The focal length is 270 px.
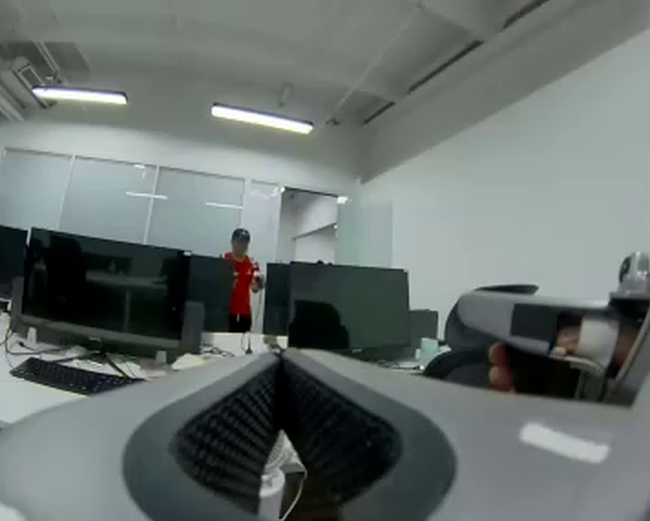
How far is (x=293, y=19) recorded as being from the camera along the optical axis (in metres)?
2.094

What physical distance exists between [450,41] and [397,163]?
1547 mm

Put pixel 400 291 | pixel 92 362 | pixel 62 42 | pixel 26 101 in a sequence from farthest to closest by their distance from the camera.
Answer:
pixel 26 101 > pixel 62 42 > pixel 400 291 > pixel 92 362

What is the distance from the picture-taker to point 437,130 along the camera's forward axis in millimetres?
2749

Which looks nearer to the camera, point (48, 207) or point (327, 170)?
point (48, 207)

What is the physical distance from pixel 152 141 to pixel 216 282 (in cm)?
282.4

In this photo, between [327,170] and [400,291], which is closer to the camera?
[400,291]

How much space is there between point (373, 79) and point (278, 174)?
174.8cm

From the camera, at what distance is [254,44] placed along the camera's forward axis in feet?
7.732

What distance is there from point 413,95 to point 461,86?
2.378 ft

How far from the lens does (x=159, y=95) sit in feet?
9.372

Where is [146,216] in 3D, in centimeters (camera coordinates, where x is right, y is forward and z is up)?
(-213.8, 285.1, 49.1)

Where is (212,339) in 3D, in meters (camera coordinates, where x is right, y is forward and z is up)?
(-0.562, 1.331, -0.419)

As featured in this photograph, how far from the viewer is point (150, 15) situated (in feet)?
5.916

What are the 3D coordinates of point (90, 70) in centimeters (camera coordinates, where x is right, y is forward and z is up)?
(-313.9, 234.4, 256.0)

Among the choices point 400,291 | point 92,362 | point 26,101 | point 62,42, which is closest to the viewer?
point 92,362

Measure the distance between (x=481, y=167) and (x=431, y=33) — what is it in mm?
1485

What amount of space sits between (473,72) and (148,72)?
3.920 m

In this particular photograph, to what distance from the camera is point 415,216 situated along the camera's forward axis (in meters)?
2.957

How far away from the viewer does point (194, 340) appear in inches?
40.78

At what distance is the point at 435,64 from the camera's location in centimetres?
265.2

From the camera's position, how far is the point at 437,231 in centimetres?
266.8
